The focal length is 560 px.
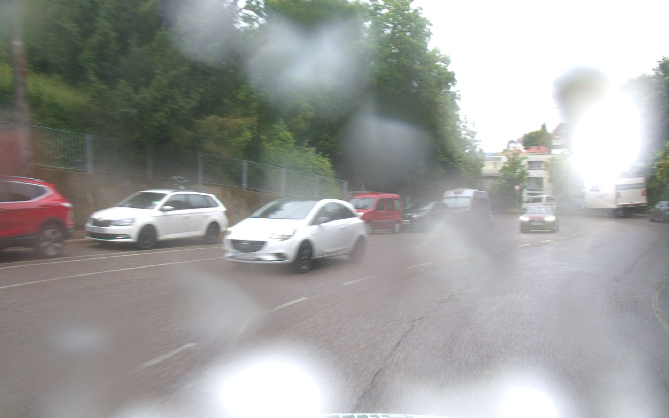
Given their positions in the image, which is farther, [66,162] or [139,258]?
[66,162]

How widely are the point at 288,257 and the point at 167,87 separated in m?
9.66

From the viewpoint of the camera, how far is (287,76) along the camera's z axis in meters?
24.1

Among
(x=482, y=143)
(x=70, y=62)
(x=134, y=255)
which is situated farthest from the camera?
(x=482, y=143)

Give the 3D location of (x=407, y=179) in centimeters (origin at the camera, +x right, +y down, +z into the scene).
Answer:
(427, -160, 3555)

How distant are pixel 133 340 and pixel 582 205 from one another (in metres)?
55.7

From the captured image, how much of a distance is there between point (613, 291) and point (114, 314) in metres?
8.32

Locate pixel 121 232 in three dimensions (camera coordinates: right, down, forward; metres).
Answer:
(-5.33, 0.62, 13.72)

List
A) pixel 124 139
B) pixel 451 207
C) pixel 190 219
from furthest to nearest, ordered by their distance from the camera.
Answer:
pixel 451 207 > pixel 124 139 > pixel 190 219

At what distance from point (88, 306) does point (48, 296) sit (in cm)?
92

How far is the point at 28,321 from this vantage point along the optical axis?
6323 millimetres

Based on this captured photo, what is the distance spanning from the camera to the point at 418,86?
37.8 metres

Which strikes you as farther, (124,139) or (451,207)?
(451,207)

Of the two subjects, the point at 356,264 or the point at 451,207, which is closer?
the point at 356,264

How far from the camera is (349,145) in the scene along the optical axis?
1366 inches

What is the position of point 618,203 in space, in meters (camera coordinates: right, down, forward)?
(23.53, -0.18, 47.43)

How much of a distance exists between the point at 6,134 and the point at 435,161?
31.1m

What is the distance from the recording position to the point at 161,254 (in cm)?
1288

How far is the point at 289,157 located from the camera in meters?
29.3

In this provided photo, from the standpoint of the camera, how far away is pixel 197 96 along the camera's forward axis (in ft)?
62.1

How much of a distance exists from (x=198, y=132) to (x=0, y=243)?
377 inches

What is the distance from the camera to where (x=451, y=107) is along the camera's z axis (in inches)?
1475

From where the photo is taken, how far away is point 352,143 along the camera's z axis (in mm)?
37125
